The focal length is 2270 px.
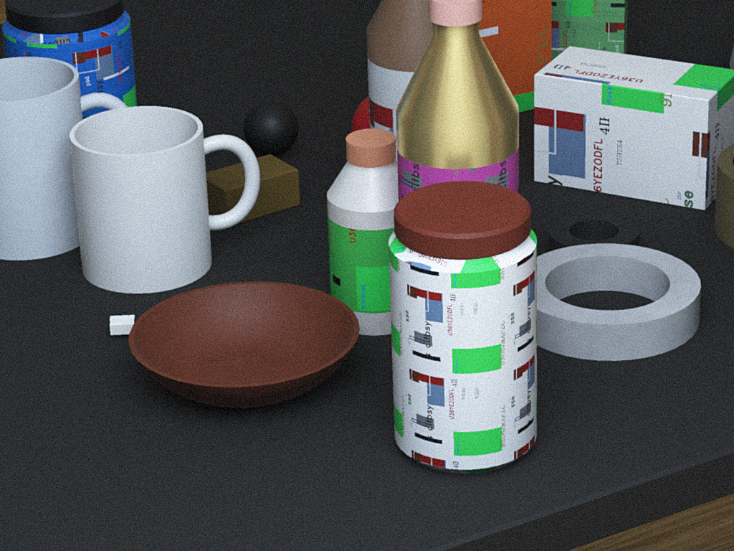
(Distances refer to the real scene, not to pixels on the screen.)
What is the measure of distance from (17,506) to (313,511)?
0.159 metres

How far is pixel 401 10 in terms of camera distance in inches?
57.80

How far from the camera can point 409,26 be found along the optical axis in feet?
4.807

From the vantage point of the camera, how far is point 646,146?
5.023 feet

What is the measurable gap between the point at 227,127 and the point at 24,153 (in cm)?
26.2

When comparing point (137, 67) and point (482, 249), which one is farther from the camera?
point (137, 67)

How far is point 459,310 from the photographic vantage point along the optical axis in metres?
1.180

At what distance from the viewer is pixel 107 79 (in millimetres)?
1570

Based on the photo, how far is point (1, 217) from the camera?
148.2 centimetres

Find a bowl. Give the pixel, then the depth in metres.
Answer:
(244, 342), 1.365 metres

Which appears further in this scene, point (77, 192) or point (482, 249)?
point (77, 192)

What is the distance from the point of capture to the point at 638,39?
1839 millimetres

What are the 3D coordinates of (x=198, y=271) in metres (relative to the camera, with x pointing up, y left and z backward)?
(0.003, 0.108, -1.459)

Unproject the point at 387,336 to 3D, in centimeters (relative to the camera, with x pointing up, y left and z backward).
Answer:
(-3.7, -1.2, -137.9)

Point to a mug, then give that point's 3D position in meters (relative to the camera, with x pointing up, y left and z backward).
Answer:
(39, 155), at (0.078, 0.212, -1.467)

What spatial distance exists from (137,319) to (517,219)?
304 millimetres

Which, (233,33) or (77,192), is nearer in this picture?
(77,192)

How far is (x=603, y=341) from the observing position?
1336 mm

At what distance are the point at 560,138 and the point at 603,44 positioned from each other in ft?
0.723
